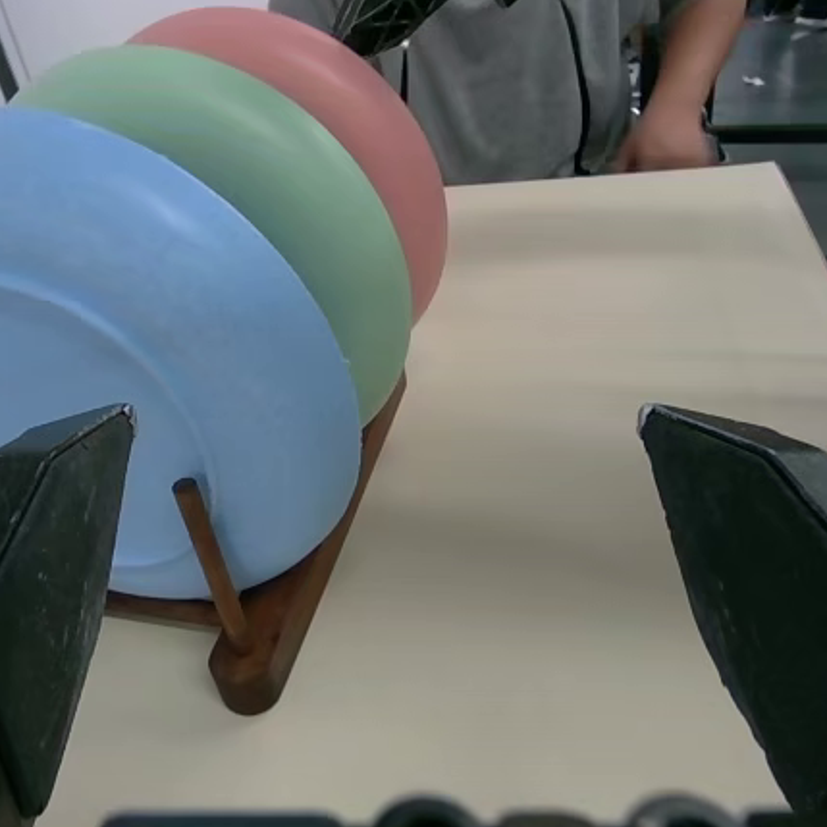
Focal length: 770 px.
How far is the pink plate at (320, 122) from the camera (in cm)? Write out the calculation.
True size ≈ 14.1 cm
Edges: (203, 7), (445, 245)
Apparent size = √((445 − 203)² + (245 − 7)²) = 339 px
Distance = focal length × true size / apparent size = 770 × 14.1 / 339 = 32.0 cm
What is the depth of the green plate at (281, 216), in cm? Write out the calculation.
True size ≈ 14.6 cm
Edges: (98, 50), (410, 334)
Apparent size = √((410 − 98)² + (334 − 50)²) = 422 px
Distance = focal length × true size / apparent size = 770 × 14.6 / 422 = 26.6 cm
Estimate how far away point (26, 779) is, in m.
0.067
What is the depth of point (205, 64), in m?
0.247
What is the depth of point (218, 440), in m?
0.217
